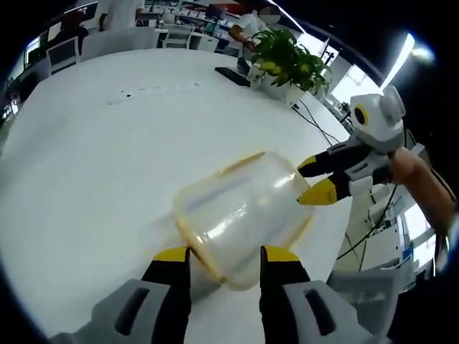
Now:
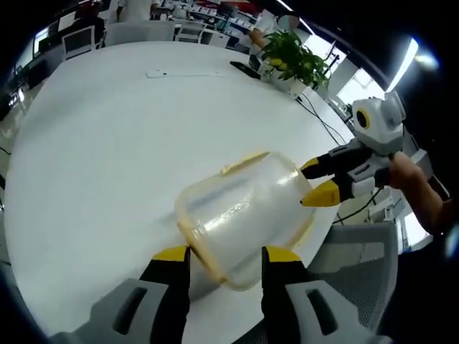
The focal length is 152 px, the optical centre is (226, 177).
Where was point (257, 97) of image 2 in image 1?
[246, 113]
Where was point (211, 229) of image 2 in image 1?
moved
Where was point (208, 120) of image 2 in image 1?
[175, 166]
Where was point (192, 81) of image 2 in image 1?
[162, 101]
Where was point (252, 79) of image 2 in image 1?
[241, 87]
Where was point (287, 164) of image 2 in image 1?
moved
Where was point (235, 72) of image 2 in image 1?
[223, 80]
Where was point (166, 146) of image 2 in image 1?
[119, 219]
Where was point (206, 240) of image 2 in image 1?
moved
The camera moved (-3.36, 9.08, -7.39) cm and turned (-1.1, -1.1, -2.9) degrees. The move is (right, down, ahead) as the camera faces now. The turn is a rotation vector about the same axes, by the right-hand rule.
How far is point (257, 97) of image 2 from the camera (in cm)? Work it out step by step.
In image 1: (246, 113)
Lens distortion: too large to triangulate
Estimated depth ≈ 45.8 cm
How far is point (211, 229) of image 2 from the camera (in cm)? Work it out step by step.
In image 1: it moved, so can't triangulate
Estimated depth ≈ 12.1 cm
